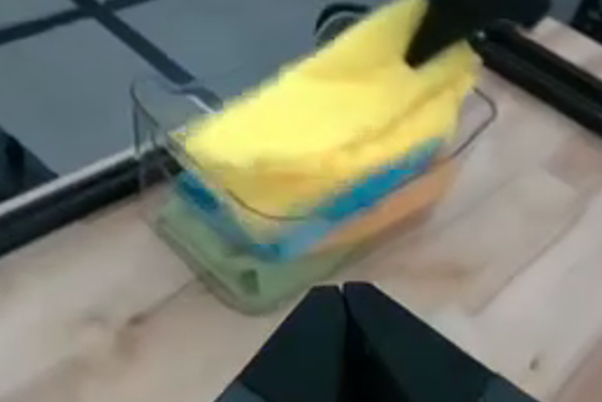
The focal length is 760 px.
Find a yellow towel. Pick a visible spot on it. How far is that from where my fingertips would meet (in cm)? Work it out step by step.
Where the fingertips would meet: at (337, 318), depth ≈ 11.0 cm
Yellow towel: at (349, 110), depth ≈ 53.3 cm
Ahead = object depth − fingertip depth = 53.3 − 11.0 = 42.3 cm
Right of the fingertips ≈ 4.8 cm
Down from the fingertips ≈ -7.3 cm
Distance = √(ahead² + right² + down²) = √(42.3² + 4.8² + (-7.3)²) = 43.2 cm
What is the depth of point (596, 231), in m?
0.667
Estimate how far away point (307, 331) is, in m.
0.087
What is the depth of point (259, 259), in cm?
50.7
